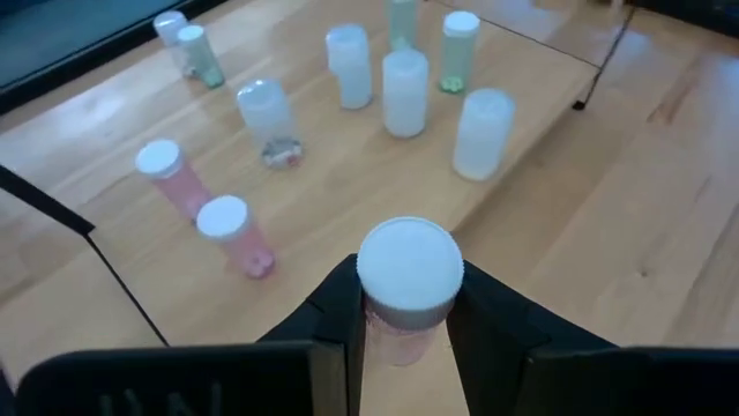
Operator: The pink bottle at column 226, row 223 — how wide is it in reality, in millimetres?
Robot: 24 mm
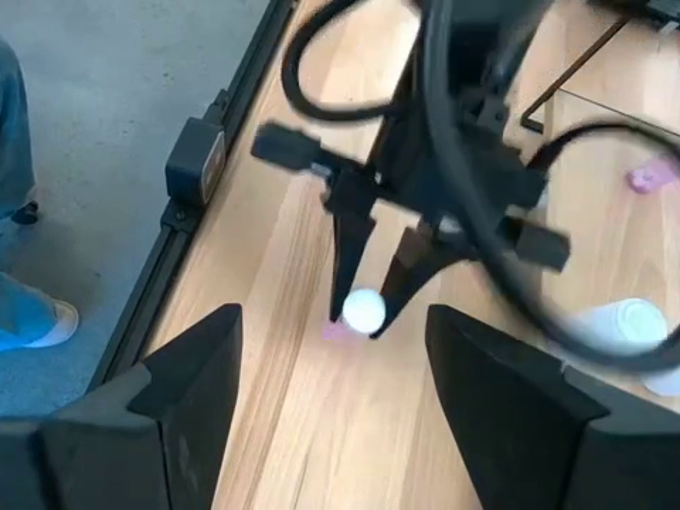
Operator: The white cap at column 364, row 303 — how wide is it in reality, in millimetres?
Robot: 26 mm
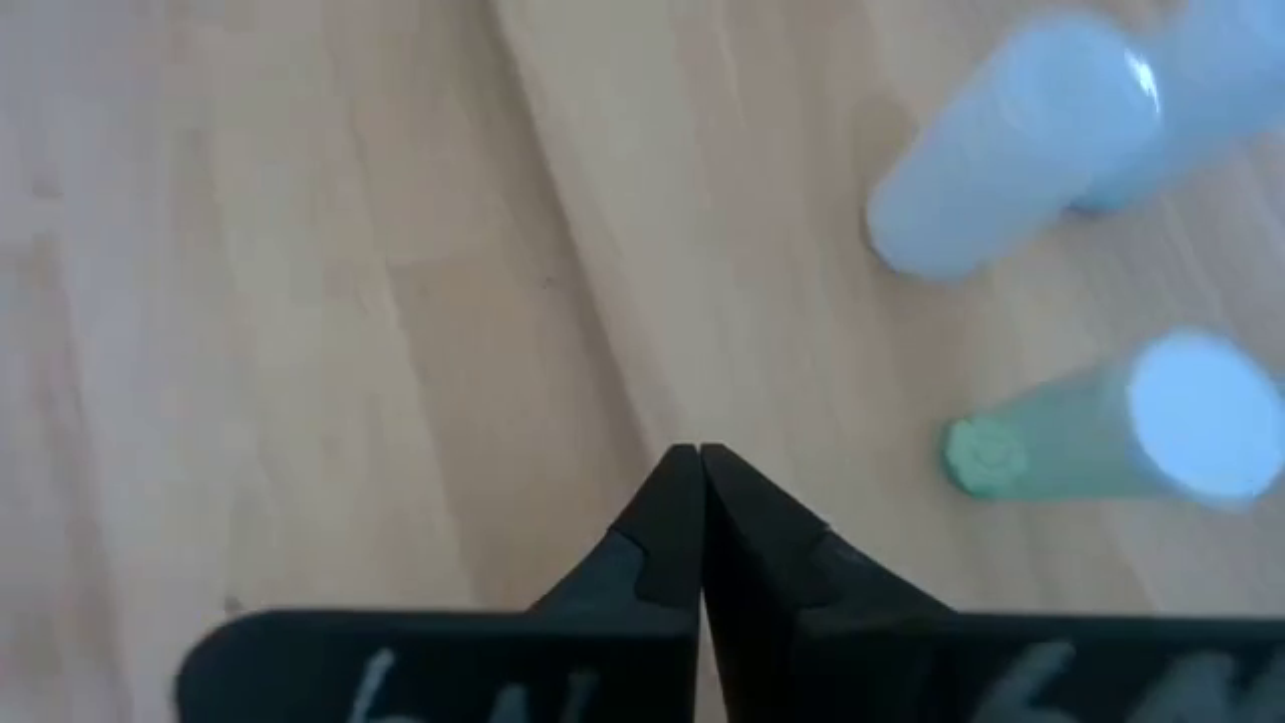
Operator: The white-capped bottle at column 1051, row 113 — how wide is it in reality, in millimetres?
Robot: 33 mm
